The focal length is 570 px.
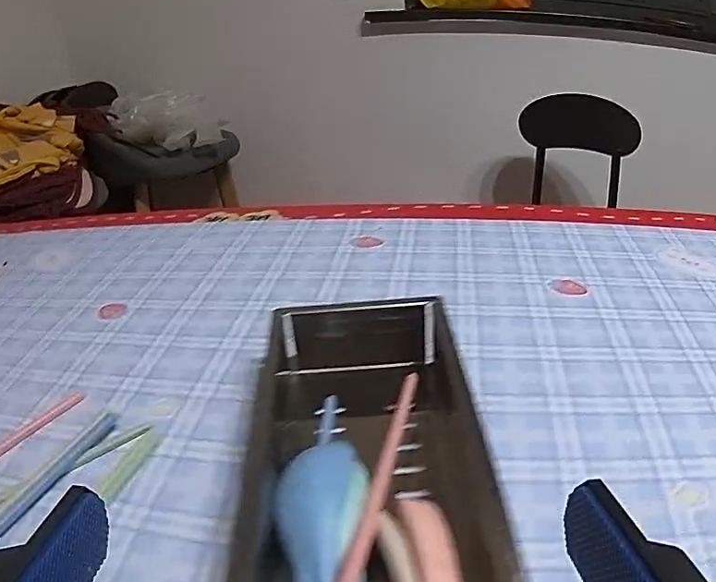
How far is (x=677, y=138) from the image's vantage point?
114.9 centimetres

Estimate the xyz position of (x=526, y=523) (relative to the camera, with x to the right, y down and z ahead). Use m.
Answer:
(0.074, 0.099, 0.224)

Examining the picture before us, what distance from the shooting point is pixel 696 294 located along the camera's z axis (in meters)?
0.386

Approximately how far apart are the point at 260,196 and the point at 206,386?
1070 millimetres

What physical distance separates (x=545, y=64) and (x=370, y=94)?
0.395 metres

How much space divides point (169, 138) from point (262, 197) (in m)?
0.348

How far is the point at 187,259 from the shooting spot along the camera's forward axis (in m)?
0.496

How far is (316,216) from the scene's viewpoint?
1.850ft

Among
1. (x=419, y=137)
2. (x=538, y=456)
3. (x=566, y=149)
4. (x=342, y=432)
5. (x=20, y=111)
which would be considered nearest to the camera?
(x=538, y=456)

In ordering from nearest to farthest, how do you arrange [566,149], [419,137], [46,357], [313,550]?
[313,550] → [46,357] → [566,149] → [419,137]

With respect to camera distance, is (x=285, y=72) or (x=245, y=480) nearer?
(x=245, y=480)

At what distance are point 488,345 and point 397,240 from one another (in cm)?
17.5

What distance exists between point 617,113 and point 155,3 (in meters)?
1.036

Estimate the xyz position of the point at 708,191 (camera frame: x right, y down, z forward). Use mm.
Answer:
(859, -254, 1192)

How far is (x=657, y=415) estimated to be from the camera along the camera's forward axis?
27.5 centimetres

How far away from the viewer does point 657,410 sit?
278 mm

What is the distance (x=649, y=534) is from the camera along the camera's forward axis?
20.8 centimetres

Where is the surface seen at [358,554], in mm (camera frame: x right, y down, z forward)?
(1, 96, 193)

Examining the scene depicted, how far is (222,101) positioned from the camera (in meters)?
1.256

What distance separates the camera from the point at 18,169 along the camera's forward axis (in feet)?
2.584

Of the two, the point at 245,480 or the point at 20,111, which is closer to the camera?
the point at 245,480

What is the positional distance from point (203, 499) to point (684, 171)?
4.342ft

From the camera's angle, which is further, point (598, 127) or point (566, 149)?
point (566, 149)
